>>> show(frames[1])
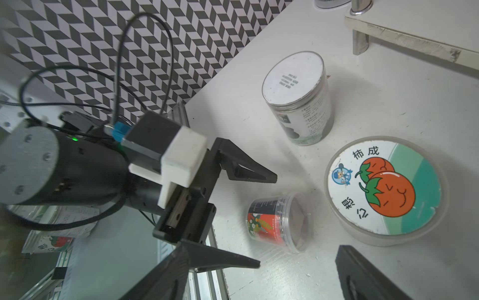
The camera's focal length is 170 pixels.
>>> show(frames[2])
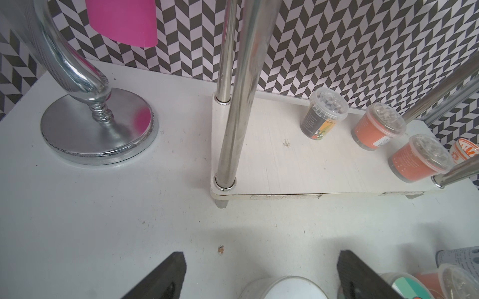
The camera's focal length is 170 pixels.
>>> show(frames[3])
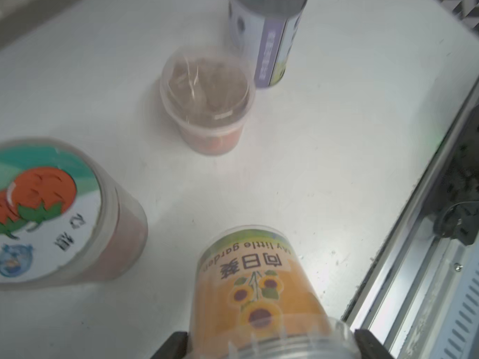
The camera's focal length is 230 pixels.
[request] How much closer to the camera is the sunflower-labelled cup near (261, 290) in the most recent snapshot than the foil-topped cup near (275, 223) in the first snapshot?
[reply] 0.115 m.
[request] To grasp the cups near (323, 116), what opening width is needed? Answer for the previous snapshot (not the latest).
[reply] 0.061 m.
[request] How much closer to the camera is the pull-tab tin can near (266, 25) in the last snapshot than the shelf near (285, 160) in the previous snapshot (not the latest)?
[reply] 0.067 m.
